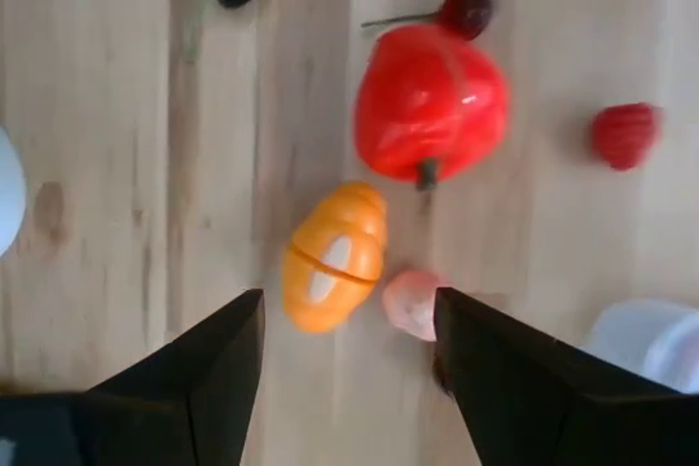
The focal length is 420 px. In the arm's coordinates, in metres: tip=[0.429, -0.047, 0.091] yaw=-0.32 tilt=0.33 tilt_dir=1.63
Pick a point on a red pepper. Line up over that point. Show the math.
Red pepper: at (431, 104)
Spot straight below the gripper: (361, 269)
Gap right in the image ≈ 0.024 m
Gap up in the image ≈ 0.061 m
Image right, in the arm's axes = (cos(yaw), sin(yaw)) = (cos(-0.32), sin(-0.32)) = (0.949, -0.315)
Image up, in the arm's axes = (-sin(yaw), cos(yaw)) = (0.315, 0.949)
Move = gap right × image right + gap up × image up = 0.024 × (0.949, -0.315) + 0.061 × (0.315, 0.949) = (0.042, 0.050) m
New position = tip + move = (0.429, -0.047) + (0.042, 0.050) = (0.471, 0.003) m
Distance to move = √(0.042² + 0.050²) = 0.065 m
Lined up before moving (within 0.02 m)? 0.065 ≥ 0.02, so no
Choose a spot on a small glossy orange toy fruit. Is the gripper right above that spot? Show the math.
Small glossy orange toy fruit: at (334, 258)
Spot straight below the gripper: (361, 269)
Gap right in the image ≈ -0.010 m
Gap up in the image ≈ 0.005 m
Image right, in the arm's axes = (cos(yaw), sin(yaw)) = (cos(-0.32), sin(-0.32)) = (0.949, -0.315)
Image up, in the arm's axes = (-sin(yaw), cos(yaw)) = (0.315, 0.949)
Move = gap right × image right + gap up × image up = -0.010 × (0.949, -0.315) + 0.005 × (0.315, 0.949) = (-0.008, 0.008) m
New position = tip + move = (0.429, -0.047) + (-0.008, 0.008) = (0.421, -0.039) m
Distance to move = √((-0.008)² + 0.008²) = 0.011 m
Lined up (within 0.02 m)? 0.011 < 0.02, so yes
